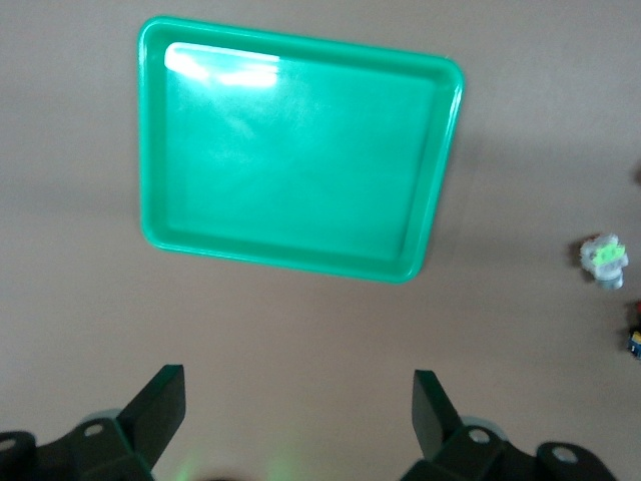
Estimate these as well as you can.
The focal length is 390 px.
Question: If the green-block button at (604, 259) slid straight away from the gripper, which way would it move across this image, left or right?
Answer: right

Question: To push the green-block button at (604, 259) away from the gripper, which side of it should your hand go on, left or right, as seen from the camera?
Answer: left

